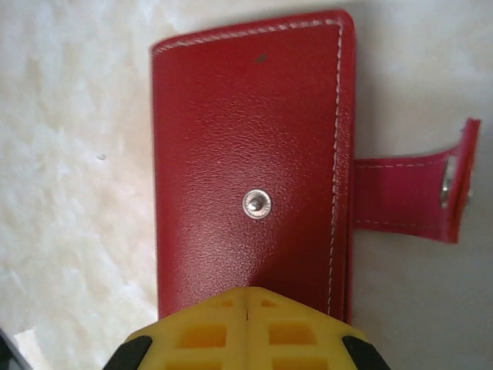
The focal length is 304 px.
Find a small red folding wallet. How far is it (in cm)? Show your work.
Pixel: (246, 131)
Edge pixels: (155, 170), (472, 162)
Size in pixels = √((472 − 155)² + (170 − 162)²) = 317 px
True size ≈ 9.5 cm
Depth = focal length × true size / size in pixels = 304 × 9.5 / 317 = 9.1 cm
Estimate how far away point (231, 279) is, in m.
0.10
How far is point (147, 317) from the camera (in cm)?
15.1
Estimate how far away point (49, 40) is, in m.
0.18
